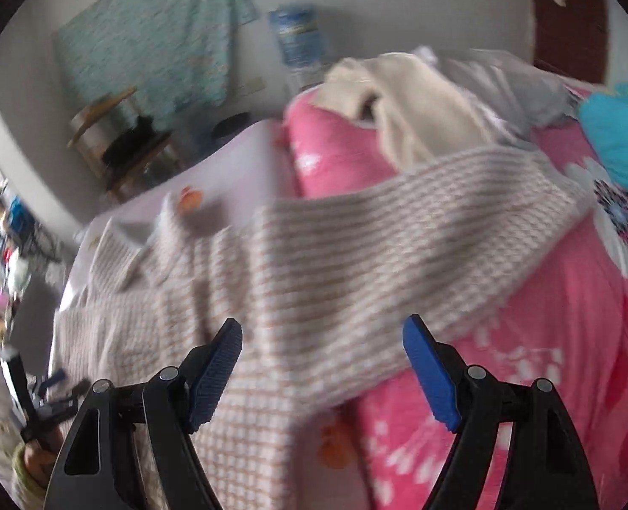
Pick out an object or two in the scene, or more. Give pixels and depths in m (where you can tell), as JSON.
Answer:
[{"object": "water bottle", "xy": [298, 34]}, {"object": "sweater", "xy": [239, 280], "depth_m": 0.233}, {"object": "pink floral quilt", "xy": [557, 357]}]

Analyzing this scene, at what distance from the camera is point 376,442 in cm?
15.0

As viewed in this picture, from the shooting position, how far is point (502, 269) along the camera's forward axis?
6.51 inches

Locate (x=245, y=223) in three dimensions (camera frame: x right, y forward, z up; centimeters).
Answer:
(-7.9, 29.1, 3.7)

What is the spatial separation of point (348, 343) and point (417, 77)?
1.091ft

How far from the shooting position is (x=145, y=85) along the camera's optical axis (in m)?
1.111

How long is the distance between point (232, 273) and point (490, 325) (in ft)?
0.741

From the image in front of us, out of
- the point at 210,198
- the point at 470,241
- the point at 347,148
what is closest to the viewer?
the point at 470,241

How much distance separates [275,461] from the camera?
0.452 feet

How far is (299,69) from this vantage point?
117.1cm

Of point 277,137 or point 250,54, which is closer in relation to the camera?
point 277,137

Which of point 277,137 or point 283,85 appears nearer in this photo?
point 277,137

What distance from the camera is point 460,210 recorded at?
19.0 centimetres

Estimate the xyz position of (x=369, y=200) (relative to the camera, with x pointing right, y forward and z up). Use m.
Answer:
(0.049, 0.223, 0.048)

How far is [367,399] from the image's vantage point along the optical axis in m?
0.167

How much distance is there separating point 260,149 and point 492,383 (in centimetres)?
40.0

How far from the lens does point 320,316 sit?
0.605 ft

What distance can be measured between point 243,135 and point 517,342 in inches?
19.46
